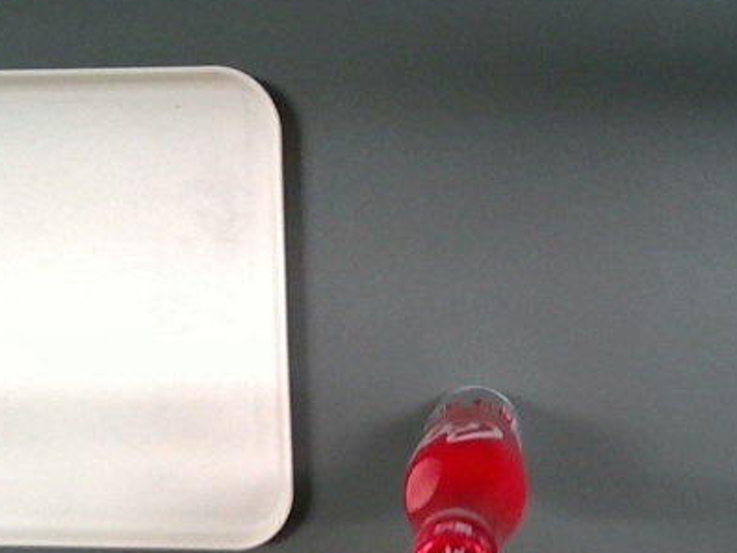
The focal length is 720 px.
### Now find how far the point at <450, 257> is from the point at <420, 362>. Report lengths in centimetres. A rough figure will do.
I get 6 cm.

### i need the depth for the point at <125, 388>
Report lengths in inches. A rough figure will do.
Roughly 17 in.

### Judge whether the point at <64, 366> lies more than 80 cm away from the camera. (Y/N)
N

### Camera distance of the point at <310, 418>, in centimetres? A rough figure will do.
It's roughly 41 cm from the lens.

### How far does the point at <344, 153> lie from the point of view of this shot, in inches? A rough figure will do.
It's roughly 16 in from the lens.

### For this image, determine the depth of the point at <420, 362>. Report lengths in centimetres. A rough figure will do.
Around 40 cm.

